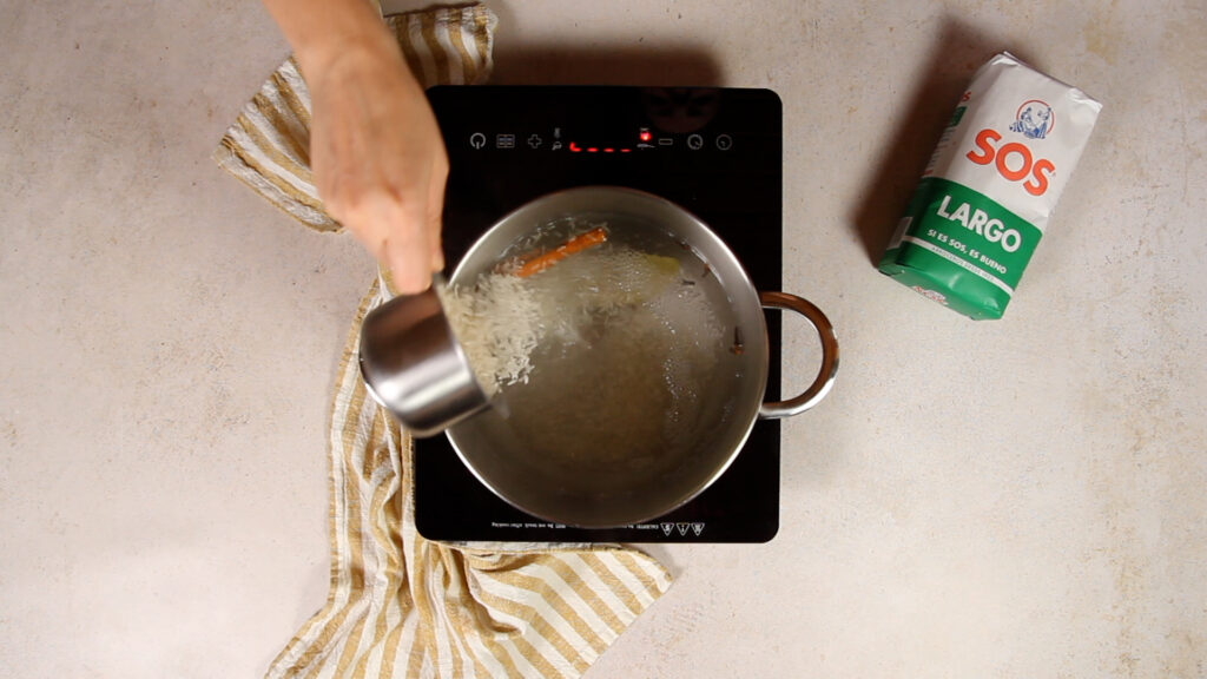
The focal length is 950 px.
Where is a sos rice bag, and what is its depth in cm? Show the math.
Position in the image: (991, 188)
Endpoints: (934, 298), (1047, 77)
Span in pixels = √((1047 − 934)² + (298 − 77)²) = 248 px
True span ≈ 18.1 cm
Distance = focal length × true span ÷ span in pixels = 950 × 18.1 ÷ 248 = 69.3 cm
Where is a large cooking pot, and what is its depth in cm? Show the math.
Position in the image: (609, 447)
Endpoints: (531, 513), (733, 255)
Span in pixels = √((733 − 531)² + (513 − 255)²) = 328 px
True span ≈ 22.6 cm
Distance = focal length × true span ÷ span in pixels = 950 × 22.6 ÷ 328 = 65.5 cm
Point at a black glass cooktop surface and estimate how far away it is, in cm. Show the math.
Position in the image: (646, 158)
Endpoints: (602, 539), (624, 90)
Span in pixels = √((624 − 602)² + (539 − 90)²) = 450 px
True span ≈ 33.4 cm
Distance = focal length × true span ÷ span in pixels = 950 × 33.4 ÷ 450 = 70.5 cm
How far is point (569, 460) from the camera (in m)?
0.664
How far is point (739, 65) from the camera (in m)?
0.760
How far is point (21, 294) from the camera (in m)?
0.759
